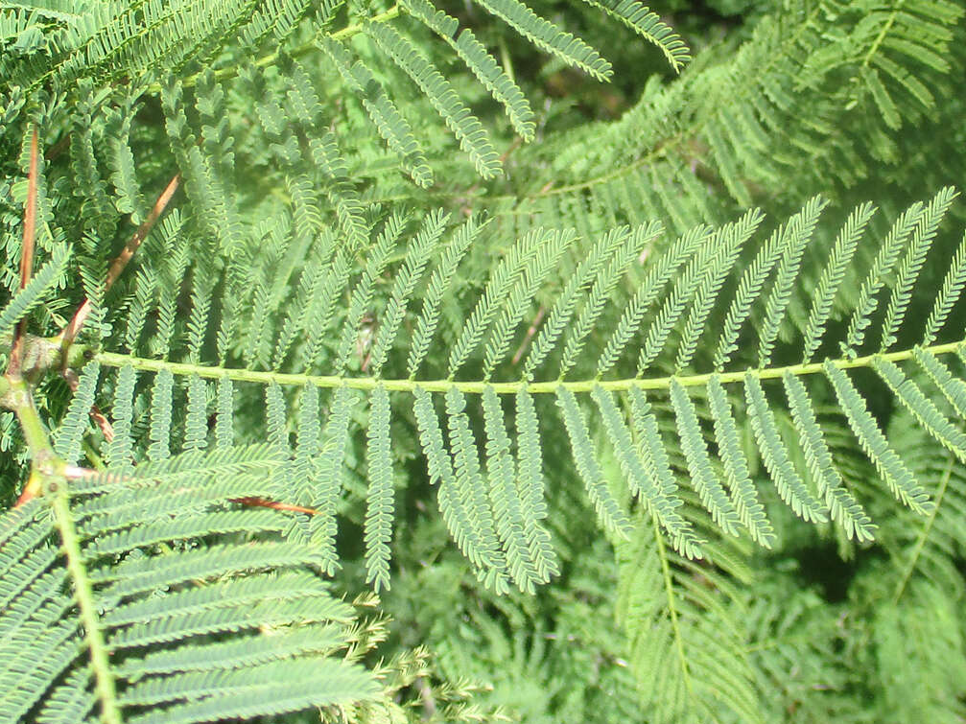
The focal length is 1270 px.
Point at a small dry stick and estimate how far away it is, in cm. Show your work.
Location: (28, 245)
Edges: (15, 374), (37, 127)
Span in the image = √((37 − 15)² + (374 − 127)²) = 248 px
Physical span ≈ 3.1 cm
Distance = focal length × physical span ÷ span in the image = 1270 × 3.1 ÷ 248 = 15.9 cm
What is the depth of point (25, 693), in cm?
13.1
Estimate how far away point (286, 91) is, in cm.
16.9
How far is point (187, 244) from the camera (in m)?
0.175
